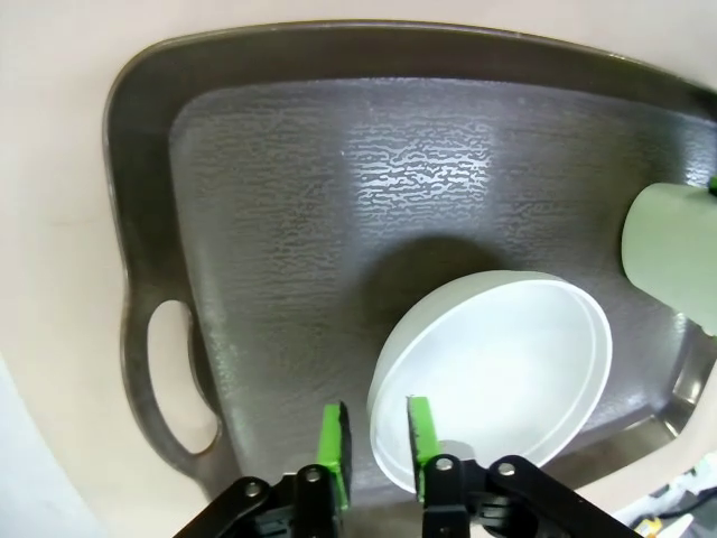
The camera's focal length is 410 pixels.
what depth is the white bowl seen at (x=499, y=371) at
0.188 metres.
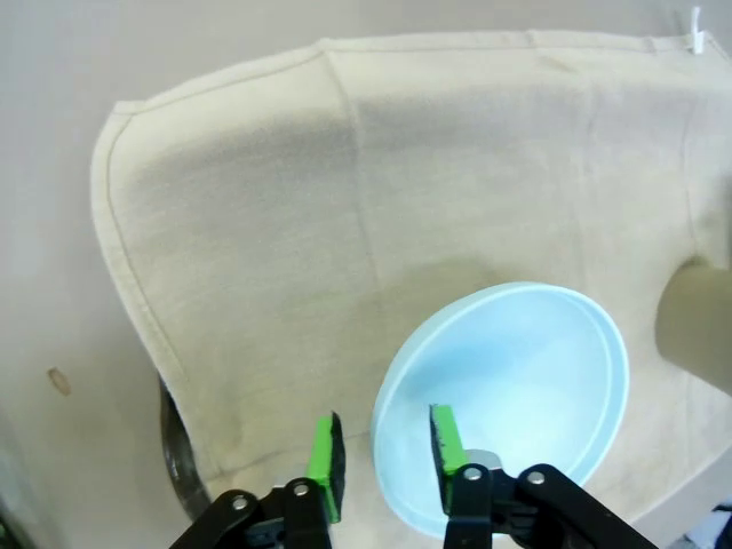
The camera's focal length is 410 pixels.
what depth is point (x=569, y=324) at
0.154 metres.
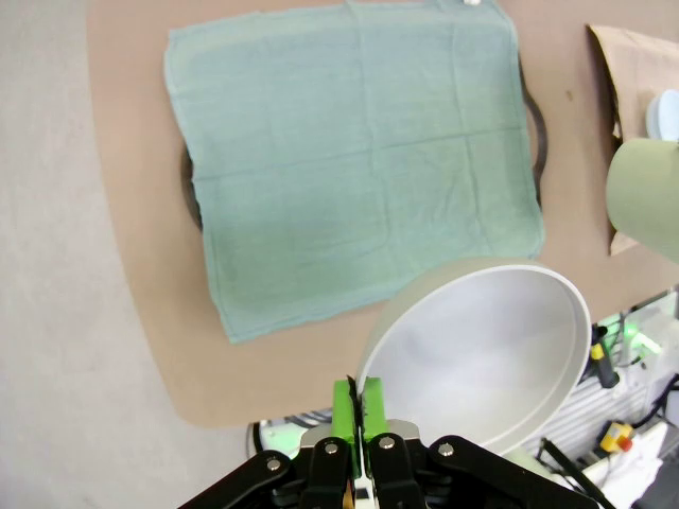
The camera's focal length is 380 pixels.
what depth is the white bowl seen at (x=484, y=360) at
0.180 metres.
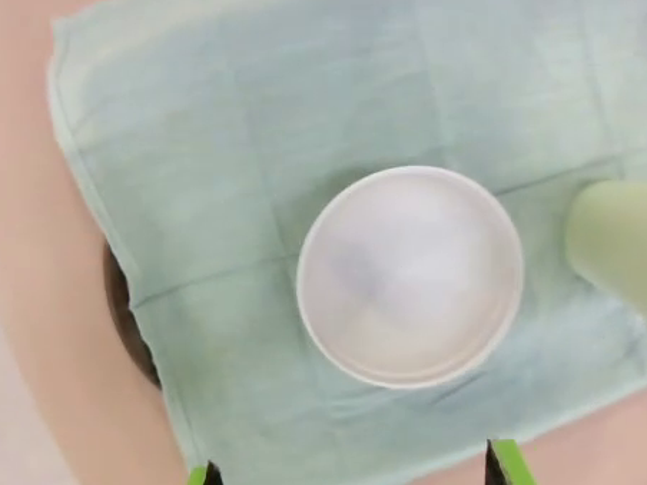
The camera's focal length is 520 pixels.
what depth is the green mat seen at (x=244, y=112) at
0.277 metres.
